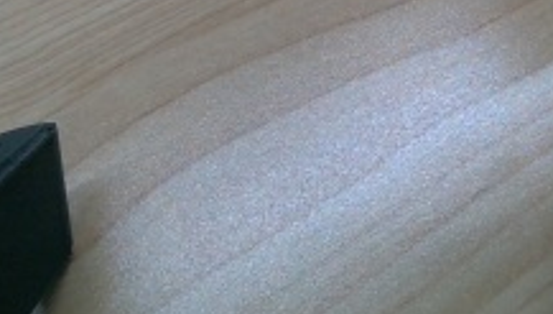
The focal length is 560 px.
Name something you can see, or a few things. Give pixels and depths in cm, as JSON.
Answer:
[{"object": "table", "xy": [411, 82], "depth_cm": 11.0}]

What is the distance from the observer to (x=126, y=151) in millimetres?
106

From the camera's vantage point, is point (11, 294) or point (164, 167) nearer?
point (11, 294)

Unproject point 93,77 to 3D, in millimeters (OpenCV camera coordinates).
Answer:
(-37, -16, 112)

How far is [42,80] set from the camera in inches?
4.41

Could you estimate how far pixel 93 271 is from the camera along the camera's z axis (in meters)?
0.098

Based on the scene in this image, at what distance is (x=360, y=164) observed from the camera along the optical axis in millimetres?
104

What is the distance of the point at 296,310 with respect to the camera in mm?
95

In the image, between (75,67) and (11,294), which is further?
(75,67)

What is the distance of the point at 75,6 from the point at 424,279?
9.0 cm

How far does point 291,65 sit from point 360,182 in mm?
28

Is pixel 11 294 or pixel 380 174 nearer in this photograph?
pixel 11 294

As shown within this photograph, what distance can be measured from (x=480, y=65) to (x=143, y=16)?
2.80 inches

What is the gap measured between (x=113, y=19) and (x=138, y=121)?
2.5cm

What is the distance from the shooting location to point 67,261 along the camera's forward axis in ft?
0.322

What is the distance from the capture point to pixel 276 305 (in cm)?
9.5

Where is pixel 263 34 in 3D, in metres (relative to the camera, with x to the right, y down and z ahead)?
(-0.003, -0.026, 0.115)

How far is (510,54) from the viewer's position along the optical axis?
112 millimetres
